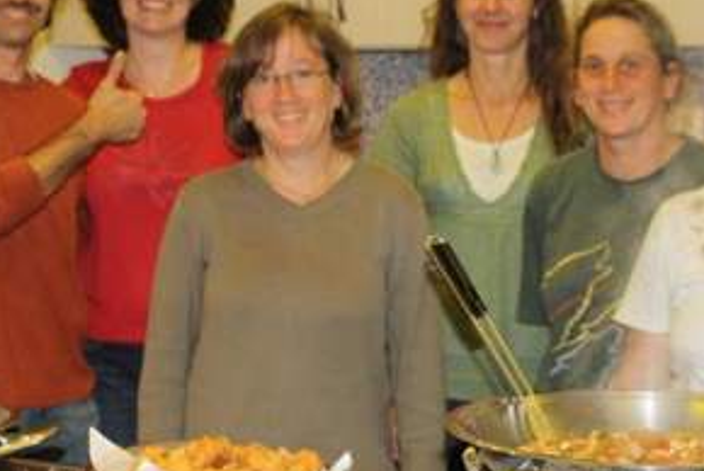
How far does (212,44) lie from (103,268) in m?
0.47

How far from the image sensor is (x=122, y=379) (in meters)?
3.18

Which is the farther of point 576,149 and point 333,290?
point 576,149

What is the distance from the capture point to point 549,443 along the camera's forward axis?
1864 mm

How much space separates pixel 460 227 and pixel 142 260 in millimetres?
569

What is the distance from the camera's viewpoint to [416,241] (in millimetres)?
2572

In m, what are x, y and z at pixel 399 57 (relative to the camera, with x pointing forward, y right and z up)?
(4.52, 0.12, 0.46)

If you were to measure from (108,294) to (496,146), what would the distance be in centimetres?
74

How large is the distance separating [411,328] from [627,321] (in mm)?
339

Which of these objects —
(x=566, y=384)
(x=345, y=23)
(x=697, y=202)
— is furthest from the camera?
(x=345, y=23)

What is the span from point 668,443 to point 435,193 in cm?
130

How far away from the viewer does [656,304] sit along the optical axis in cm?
233

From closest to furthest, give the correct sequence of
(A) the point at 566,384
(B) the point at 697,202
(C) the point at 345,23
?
(B) the point at 697,202
(A) the point at 566,384
(C) the point at 345,23

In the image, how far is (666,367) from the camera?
2.33m

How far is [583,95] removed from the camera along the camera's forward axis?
2848mm

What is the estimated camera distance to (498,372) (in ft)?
10.1

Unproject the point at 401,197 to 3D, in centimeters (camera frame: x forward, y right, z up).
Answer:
(260, 7, 6)

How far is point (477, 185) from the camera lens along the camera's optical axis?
122 inches

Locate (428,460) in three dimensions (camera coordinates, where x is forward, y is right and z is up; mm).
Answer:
(2540, 111, -325)

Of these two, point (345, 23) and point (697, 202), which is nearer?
point (697, 202)

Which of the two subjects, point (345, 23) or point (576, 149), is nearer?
point (576, 149)

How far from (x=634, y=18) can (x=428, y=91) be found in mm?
471

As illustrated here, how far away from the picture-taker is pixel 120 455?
1.96 m
